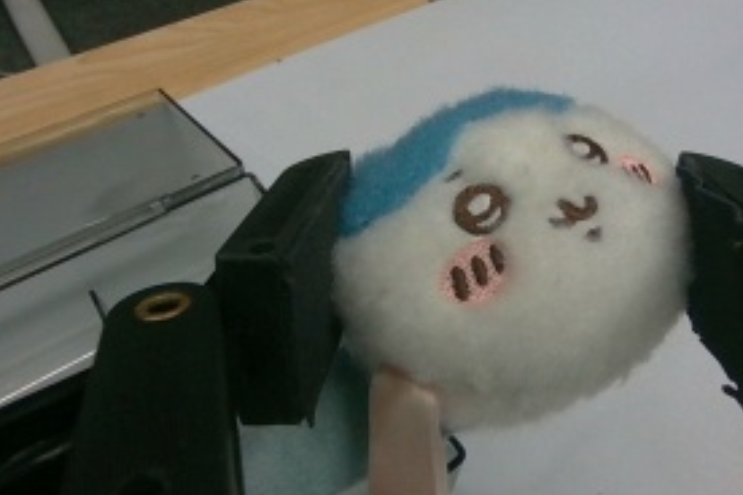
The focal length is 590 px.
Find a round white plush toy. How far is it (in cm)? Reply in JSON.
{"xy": [510, 251], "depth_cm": 7.1}
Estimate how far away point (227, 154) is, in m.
0.23
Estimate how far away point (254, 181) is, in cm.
20.9
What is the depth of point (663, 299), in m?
0.08
